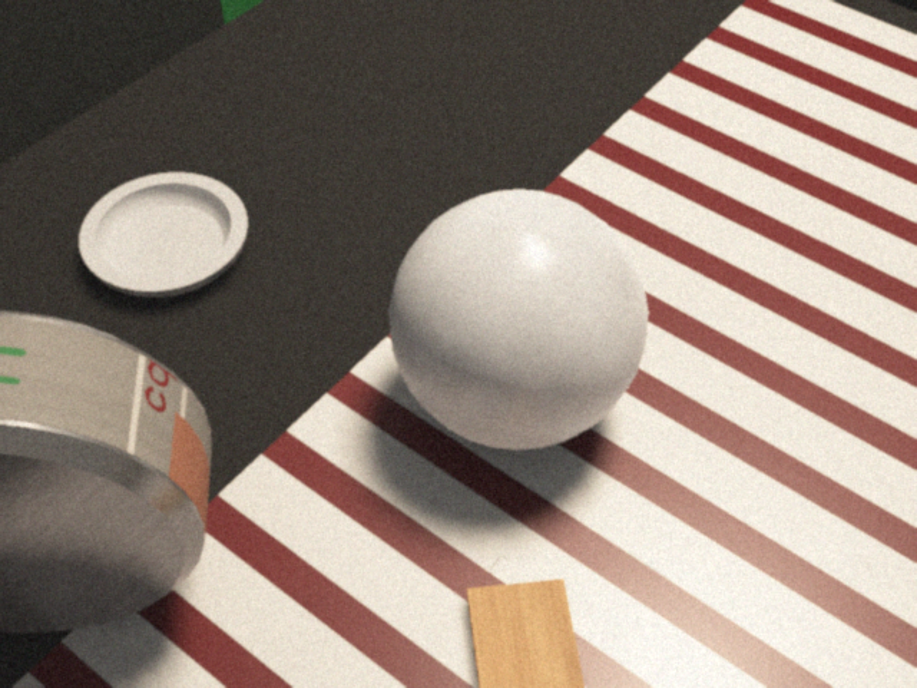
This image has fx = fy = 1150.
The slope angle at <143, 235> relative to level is 0°.
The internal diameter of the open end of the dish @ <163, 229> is 1.6 in.
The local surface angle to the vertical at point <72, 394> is 59°.
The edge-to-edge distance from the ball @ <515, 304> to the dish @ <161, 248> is 2.6 in.
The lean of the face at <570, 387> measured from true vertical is 15°.
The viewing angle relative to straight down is 39°.
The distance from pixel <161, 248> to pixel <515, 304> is 5.6 in.
